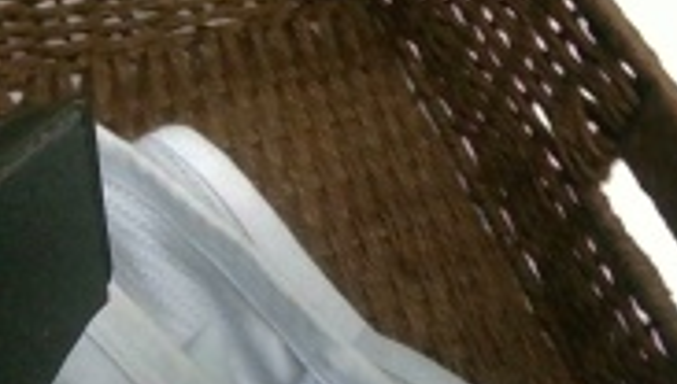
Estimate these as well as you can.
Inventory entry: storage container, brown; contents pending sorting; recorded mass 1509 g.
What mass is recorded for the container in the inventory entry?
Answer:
1509 g
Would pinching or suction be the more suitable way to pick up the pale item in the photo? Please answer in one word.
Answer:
Pinching
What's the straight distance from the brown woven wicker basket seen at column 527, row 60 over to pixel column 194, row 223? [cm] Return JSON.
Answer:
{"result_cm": 11.2}
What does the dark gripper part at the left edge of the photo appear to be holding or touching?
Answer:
It appears to be touching a pale, bluish-white piece of fabric.
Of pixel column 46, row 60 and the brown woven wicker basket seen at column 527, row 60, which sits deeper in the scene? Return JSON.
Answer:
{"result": "pixel column 46, row 60"}
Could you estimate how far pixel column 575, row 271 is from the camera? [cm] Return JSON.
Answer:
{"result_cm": 25.1}
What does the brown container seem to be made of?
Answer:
It seems to be made of woven, wicker-like strands.
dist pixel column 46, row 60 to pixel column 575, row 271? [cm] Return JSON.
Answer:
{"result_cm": 20.7}
